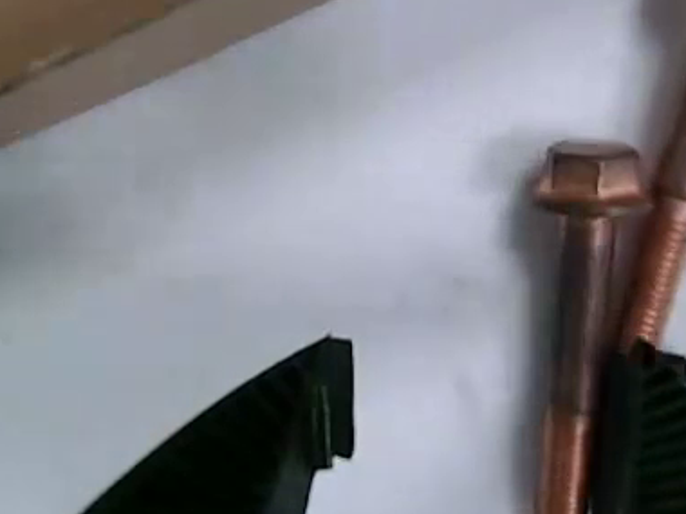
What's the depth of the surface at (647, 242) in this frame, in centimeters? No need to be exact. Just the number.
14
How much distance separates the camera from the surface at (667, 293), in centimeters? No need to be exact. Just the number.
14
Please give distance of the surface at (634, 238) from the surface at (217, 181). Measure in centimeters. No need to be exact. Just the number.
8
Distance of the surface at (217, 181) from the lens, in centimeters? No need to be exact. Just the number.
15
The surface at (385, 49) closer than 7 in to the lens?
yes
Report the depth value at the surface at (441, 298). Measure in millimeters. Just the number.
153
